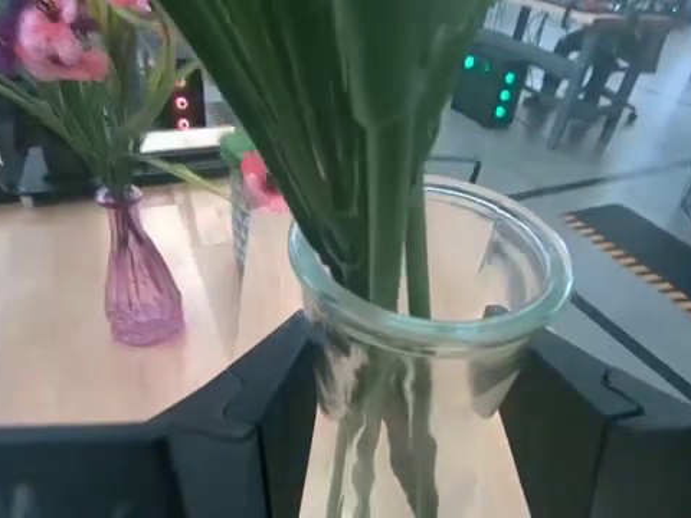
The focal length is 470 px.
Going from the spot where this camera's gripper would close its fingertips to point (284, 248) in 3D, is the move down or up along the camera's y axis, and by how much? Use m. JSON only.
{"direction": "up", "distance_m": 0.026}

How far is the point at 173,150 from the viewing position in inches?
27.89

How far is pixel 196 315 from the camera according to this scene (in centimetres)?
47.4

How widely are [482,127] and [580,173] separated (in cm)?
75.7

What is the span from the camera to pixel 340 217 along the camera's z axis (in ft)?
0.248

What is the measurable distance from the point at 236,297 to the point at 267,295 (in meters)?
0.222

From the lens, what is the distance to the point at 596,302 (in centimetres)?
188.5

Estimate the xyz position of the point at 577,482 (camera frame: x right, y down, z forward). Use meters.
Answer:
(0.034, 0.033, 0.067)

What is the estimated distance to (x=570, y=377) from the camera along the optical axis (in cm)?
7.1

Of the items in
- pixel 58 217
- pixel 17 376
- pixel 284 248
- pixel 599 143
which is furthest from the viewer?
pixel 599 143

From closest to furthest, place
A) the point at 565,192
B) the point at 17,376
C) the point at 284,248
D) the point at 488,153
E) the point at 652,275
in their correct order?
the point at 284,248 < the point at 17,376 < the point at 652,275 < the point at 565,192 < the point at 488,153

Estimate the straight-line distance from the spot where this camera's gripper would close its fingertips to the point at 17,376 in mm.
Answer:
418

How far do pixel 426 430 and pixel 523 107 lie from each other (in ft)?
12.396

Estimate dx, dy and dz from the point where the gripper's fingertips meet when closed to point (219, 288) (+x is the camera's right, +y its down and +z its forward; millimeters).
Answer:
(-149, 14, 399)

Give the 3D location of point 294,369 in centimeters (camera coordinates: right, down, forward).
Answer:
(-0.8, 1.8, 7.7)

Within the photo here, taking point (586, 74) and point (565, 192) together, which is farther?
point (586, 74)

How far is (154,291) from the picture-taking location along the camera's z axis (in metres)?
0.414

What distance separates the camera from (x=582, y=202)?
2535 millimetres

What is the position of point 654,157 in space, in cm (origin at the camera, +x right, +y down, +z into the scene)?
(208.5, -68.5, 307.6)

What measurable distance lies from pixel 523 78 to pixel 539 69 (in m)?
0.178

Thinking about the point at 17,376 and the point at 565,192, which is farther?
the point at 565,192

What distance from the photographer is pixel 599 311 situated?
1847 millimetres

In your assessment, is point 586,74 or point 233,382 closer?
point 233,382

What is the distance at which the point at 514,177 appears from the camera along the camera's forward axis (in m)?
2.676

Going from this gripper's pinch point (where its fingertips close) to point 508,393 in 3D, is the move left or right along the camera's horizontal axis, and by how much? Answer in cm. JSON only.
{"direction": "right", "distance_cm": 1.8}

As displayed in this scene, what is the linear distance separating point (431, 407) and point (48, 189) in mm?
652

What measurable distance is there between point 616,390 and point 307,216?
0.176 feet
